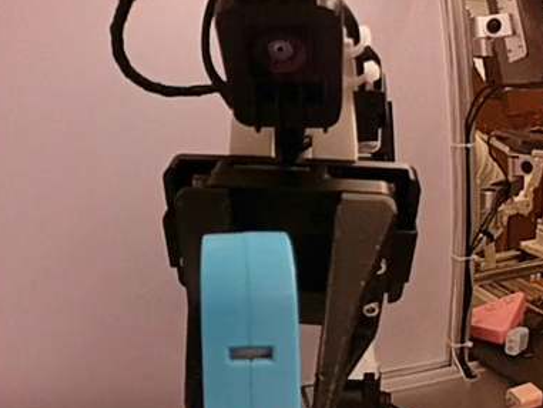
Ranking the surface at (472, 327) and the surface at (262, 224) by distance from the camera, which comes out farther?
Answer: surface at (472, 327)
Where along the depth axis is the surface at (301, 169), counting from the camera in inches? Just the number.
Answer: 7.6
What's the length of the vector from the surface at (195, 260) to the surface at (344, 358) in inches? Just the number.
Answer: 2.3
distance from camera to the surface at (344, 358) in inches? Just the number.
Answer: 5.3
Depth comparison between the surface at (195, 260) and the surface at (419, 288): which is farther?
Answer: surface at (419, 288)
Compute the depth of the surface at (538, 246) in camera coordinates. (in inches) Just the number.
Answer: 48.6
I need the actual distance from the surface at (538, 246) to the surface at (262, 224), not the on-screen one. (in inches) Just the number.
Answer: 51.3
